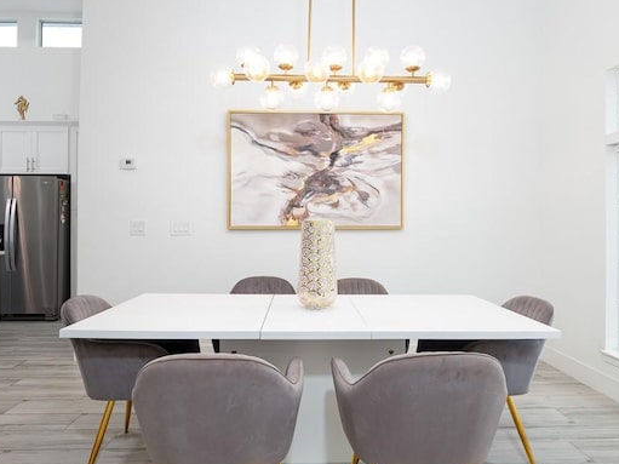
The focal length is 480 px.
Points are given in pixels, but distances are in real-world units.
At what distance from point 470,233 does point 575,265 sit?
842mm

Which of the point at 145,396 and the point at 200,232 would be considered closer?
the point at 145,396

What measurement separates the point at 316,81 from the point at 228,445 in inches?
61.1

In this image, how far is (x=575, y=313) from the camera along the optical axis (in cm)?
364

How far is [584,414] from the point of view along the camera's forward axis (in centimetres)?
292

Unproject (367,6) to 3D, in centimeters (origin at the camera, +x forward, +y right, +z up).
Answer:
(408, 50, 195)

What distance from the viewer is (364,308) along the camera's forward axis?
234cm

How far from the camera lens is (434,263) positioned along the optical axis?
4122 mm

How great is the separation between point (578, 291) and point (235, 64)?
327cm

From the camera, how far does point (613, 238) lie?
3.29 metres

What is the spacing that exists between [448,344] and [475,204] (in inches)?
82.9

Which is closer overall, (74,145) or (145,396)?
(145,396)

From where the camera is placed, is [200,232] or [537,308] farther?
[200,232]

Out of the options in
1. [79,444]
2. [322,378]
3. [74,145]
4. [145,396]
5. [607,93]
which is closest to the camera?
[145,396]

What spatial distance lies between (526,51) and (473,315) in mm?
3005

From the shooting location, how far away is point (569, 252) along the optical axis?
371cm

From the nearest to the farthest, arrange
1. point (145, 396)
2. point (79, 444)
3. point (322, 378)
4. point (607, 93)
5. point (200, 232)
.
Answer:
point (145, 396), point (322, 378), point (79, 444), point (607, 93), point (200, 232)

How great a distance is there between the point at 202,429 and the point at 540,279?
3.57m

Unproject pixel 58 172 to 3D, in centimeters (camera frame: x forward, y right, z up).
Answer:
(565, -297, 70)

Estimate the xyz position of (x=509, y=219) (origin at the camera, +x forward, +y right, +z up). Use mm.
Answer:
(4132, 1736, 106)

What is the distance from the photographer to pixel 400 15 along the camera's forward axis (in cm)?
408

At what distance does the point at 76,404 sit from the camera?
307 cm

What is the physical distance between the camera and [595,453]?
241cm
